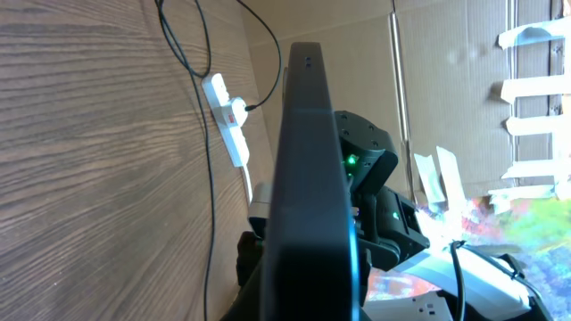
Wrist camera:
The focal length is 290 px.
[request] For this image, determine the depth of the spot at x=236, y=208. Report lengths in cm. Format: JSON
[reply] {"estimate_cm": 63.5}
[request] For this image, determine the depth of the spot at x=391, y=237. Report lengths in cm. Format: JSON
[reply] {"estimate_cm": 27.4}
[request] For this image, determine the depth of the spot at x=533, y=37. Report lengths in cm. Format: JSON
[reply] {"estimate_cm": 78.6}
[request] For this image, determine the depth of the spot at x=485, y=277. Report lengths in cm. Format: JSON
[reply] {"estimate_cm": 33.1}
